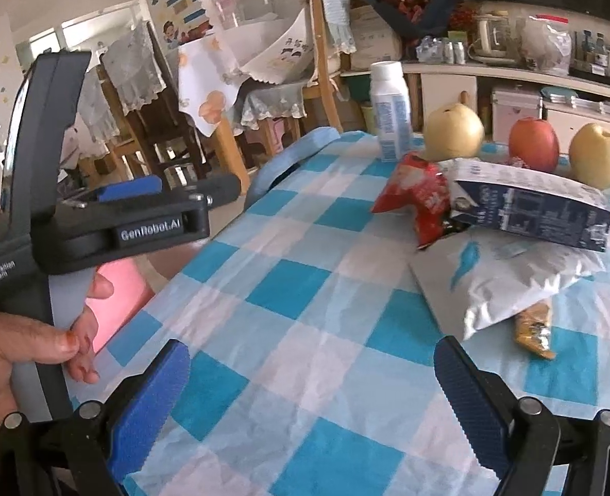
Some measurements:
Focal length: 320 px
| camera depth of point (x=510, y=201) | 185 mm |
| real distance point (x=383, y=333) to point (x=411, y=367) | 34 mm |
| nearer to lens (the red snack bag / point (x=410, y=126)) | The red snack bag |
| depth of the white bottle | 364 mm |
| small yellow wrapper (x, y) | (x=534, y=329) |
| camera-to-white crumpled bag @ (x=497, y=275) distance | 186 mm |
